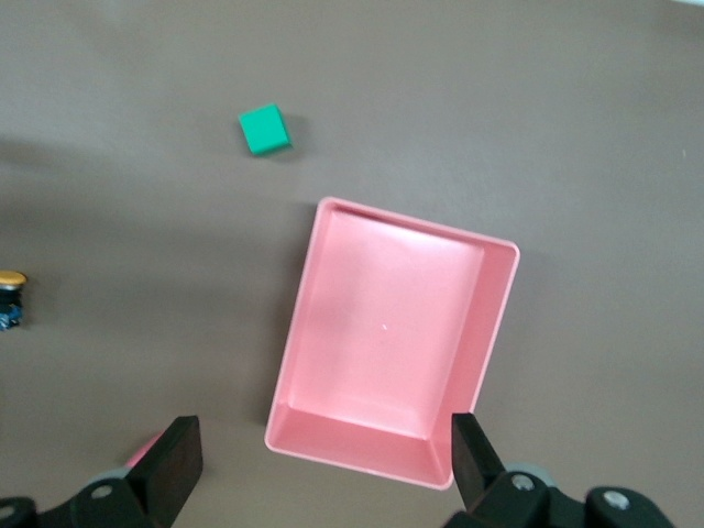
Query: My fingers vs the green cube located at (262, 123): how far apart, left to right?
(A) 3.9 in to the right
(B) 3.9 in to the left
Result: B
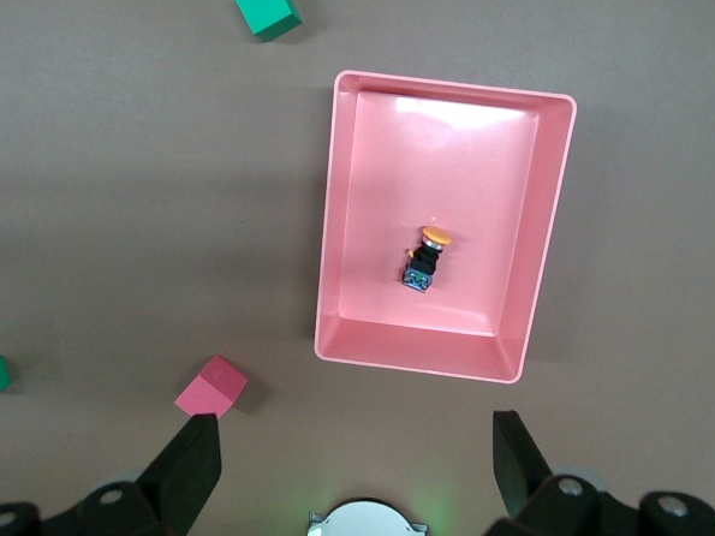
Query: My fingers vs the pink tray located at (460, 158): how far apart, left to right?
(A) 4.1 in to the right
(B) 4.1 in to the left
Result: A
